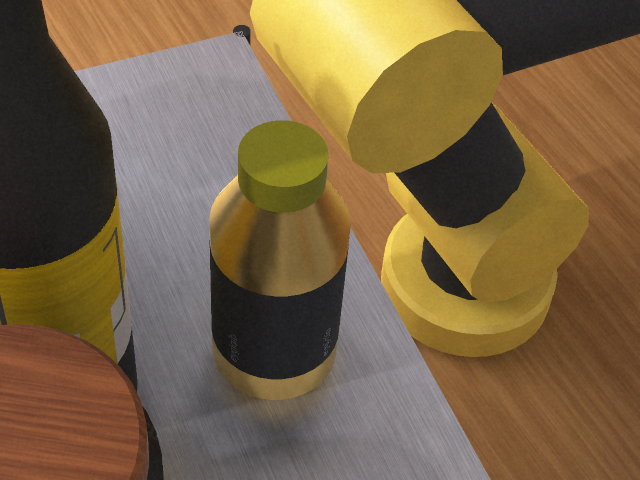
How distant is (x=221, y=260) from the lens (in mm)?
445

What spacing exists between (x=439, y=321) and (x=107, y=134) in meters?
0.489

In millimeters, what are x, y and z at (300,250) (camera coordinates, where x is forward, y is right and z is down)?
(433, -7, 4)

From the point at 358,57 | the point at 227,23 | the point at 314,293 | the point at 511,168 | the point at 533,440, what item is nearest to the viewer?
the point at 314,293

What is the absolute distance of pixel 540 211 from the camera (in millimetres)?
773

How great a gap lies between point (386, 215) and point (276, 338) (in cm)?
49.0

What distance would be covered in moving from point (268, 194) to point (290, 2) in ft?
0.788

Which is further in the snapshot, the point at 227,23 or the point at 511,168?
the point at 227,23

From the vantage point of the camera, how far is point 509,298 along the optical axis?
86.2cm

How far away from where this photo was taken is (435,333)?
0.857 m

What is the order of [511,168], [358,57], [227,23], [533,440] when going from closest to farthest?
[358,57] → [511,168] → [533,440] → [227,23]

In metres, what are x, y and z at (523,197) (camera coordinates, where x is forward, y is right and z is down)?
(0.775, 0.123, -0.026)

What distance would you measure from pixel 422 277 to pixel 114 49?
13.60 inches

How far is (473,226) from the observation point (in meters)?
0.782

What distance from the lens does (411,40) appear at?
59.4cm

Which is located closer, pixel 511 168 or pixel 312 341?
pixel 312 341

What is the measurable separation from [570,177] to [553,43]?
306 mm

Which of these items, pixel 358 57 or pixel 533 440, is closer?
pixel 358 57

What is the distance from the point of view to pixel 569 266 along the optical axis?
0.926m

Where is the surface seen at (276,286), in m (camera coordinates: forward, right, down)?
(0.440, -0.015, 0.016)

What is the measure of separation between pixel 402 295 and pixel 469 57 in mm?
272

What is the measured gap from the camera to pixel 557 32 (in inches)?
26.98

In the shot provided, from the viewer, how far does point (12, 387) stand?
0.352m
